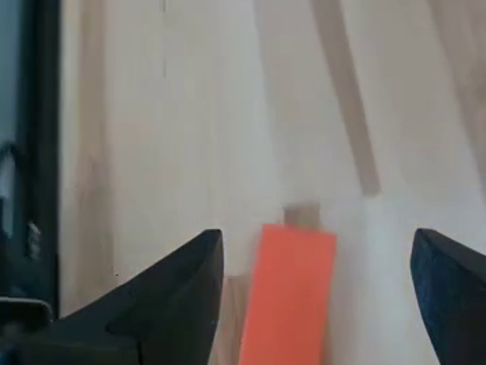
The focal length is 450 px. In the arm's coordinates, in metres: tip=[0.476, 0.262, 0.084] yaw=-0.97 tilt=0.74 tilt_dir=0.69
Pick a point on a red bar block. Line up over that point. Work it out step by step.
Red bar block: pixel (286, 309)
Spot straight below the gripper: (317, 285)
Offset right in the picture ~ -0.012 m
Offset up in the picture ~ -0.009 m
Picture right, in the arm's axes = (cos(yaw), sin(yaw)) = (cos(-0.97), sin(-0.97)) = (0.565, -0.825)
Picture up, in the arm's axes = (-sin(yaw), cos(yaw)) = (0.825, 0.565)
Move = offset right * picture right + offset up * picture up = -0.012 * (0.565, -0.825) + (-0.009) * (0.825, 0.565) = (-0.014, 0.005) m
Target = tip + move = (0.476, 0.262) + (-0.014, 0.005) = (0.462, 0.267) m
Distance to move = sqrt((-0.014)**2 + 0.005**2) = 0.015 m
Lined up before the move (within 0.02 m)? 0.015 < 0.02, so yes
